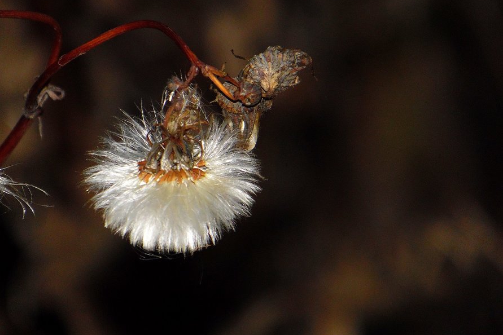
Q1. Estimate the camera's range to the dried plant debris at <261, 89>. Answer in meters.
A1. 0.089 meters

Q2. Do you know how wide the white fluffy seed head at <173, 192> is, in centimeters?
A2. 2.2 centimeters

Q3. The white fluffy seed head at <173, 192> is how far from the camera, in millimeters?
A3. 88 millimeters

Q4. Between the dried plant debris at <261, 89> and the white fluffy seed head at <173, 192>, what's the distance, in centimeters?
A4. 1.7 centimeters

